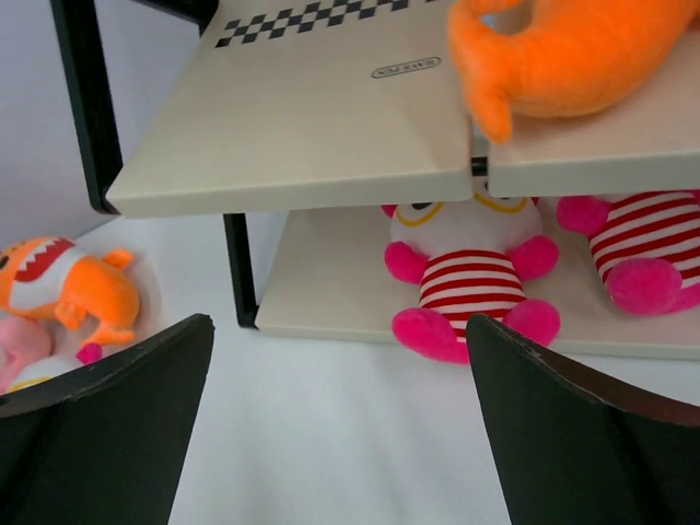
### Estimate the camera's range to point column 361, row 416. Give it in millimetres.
About 384 mm

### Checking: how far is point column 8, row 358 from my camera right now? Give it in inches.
About 19.3 in

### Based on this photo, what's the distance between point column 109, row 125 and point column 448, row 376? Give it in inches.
About 13.1 in

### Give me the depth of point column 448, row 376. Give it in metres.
About 0.378 m

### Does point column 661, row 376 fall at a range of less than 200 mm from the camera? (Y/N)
N

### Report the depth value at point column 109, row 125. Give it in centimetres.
About 29.6 cm

